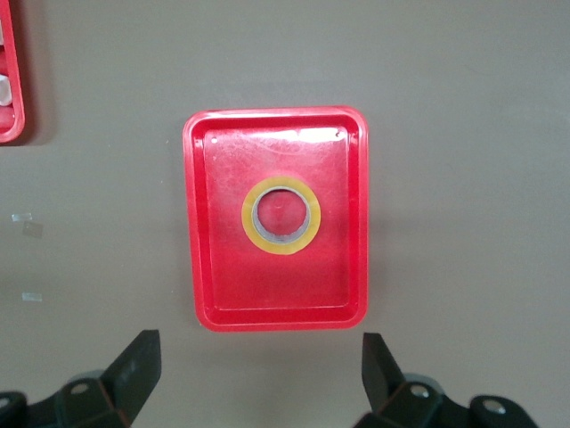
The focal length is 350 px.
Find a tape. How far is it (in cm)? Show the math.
Pixel: (276, 244)
Edge pixels: (241, 215), (320, 215)
Size in pixels = 320 − 241 = 79 px
True size ≈ 11.1 cm
Distance from the camera = focal length × true size ÷ size in pixels = 350 × 11.1 ÷ 79 = 49.2 cm
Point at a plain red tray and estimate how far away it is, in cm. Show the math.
Pixel: (252, 289)
Edge pixels: (274, 109), (282, 329)
Size in pixels = √((282 − 274)² + (329 − 109)²) = 220 px
True size ≈ 32.8 cm
Distance from the camera = focal length × true size ÷ size in pixels = 350 × 32.8 ÷ 220 = 52.2 cm
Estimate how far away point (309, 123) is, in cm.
50.6
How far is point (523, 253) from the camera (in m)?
0.540
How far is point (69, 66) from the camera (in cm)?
50.4
